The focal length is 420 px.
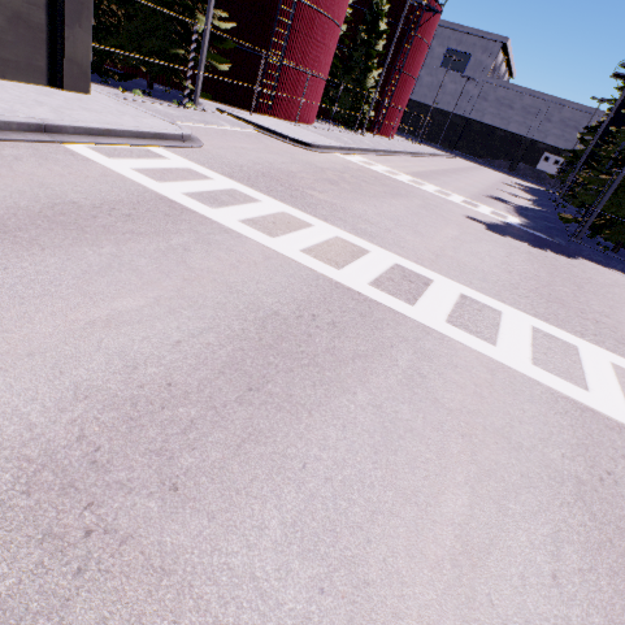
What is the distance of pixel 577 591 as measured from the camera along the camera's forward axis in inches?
122

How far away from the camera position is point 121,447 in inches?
113

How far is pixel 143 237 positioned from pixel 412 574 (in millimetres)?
5379

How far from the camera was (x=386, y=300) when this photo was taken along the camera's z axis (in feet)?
22.5

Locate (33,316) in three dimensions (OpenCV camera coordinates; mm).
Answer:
(-2630, 41, 3767)

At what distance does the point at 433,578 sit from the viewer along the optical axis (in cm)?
279

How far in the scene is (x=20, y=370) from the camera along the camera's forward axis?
3160 mm

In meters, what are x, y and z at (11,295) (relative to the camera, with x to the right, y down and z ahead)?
(-2.95, -0.16, 3.92)

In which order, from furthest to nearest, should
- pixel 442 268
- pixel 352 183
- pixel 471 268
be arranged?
pixel 352 183, pixel 471 268, pixel 442 268

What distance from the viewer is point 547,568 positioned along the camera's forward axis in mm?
3190

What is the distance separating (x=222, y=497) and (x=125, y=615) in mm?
897

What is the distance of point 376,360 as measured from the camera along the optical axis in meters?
5.09

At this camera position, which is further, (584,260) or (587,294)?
(584,260)

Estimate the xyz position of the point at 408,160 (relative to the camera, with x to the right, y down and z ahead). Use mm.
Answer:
(6975, -11091, 31797)

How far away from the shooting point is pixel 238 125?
1917 centimetres

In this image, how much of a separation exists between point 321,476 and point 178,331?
2.12 meters

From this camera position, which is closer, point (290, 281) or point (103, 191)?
point (290, 281)

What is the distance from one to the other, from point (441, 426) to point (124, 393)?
10.2 feet

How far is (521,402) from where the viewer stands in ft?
17.6

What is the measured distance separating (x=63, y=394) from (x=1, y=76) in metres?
12.3

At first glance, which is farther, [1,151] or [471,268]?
[471,268]

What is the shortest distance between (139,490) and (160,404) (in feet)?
2.72

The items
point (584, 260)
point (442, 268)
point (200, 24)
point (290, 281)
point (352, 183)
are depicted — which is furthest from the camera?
point (200, 24)
